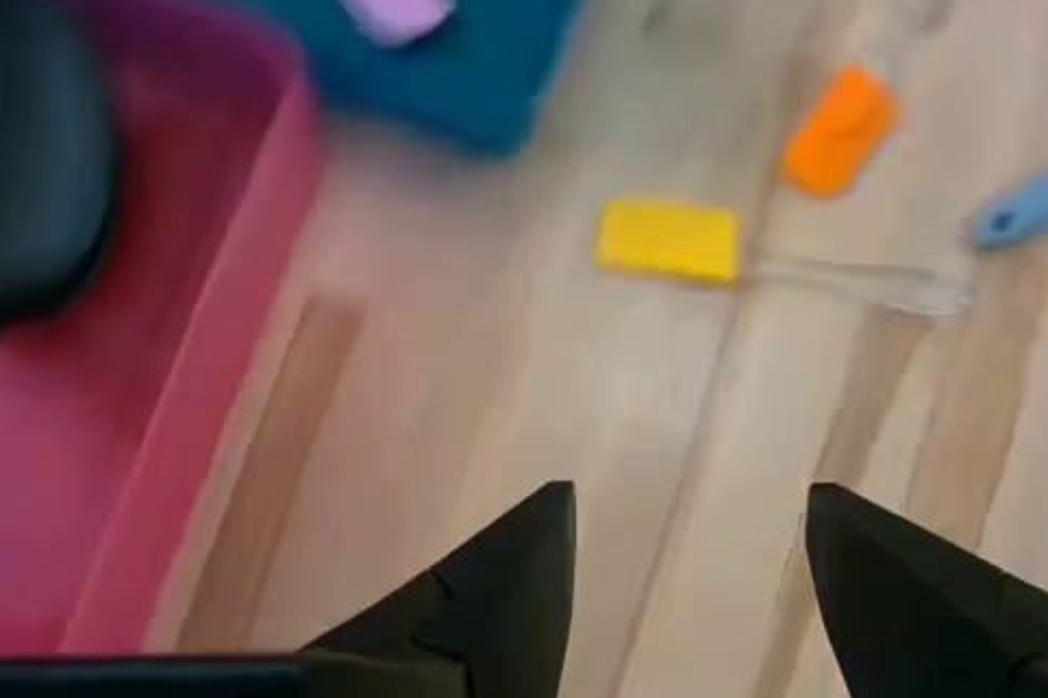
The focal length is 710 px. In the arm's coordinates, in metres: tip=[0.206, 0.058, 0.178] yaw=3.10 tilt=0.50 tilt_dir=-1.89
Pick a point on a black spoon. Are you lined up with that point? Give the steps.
Black spoon: pixel (22, 140)
Going straight down, the gripper lands at: (591, 495)
Gap right in the picture ≈ -0.190 m
Gap up in the picture ≈ 0.114 m
Picture right, in the arm's axes = (cos(yaw), sin(yaw)) = (cos(3.10), sin(3.10)) = (-0.999, 0.042)
Picture up, in the arm's axes = (-sin(yaw), cos(yaw)) = (-0.042, -0.999)
Move = gap right × picture right + gap up × picture up = -0.190 × (-0.999, 0.042) + 0.114 × (-0.042, -0.999) = (0.185, -0.122) m
New position = tip + move = (0.206, 0.058) + (0.185, -0.122) = (0.391, -0.064) m
Length of the move = √(0.185² + (-0.122)²) = 0.222 m
Lined up (within 0.02 m)? 0.222 ≥ 0.02, so no
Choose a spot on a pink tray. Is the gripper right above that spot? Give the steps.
Pink tray: pixel (114, 379)
Going straight down, the gripper lands at: (591, 495)
Gap right in the picture ≈ -0.178 m
Gap up in the picture ≈ 0.042 m
Picture right, in the arm's axes = (cos(yaw), sin(yaw)) = (cos(3.10), sin(3.10)) = (-0.999, 0.042)
Picture up, in the arm's axes = (-sin(yaw), cos(yaw)) = (-0.042, -0.999)
Move = gap right × picture right + gap up × picture up = -0.178 × (-0.999, 0.042) + 0.042 × (-0.042, -0.999) = (0.176, -0.049) m
New position = tip + move = (0.206, 0.058) + (0.176, -0.049) = (0.382, 0.009) m
Length of the move = √(0.176² + (-0.049)²) = 0.183 m
Lined up (within 0.02 m)? 0.183 ≥ 0.02, so no
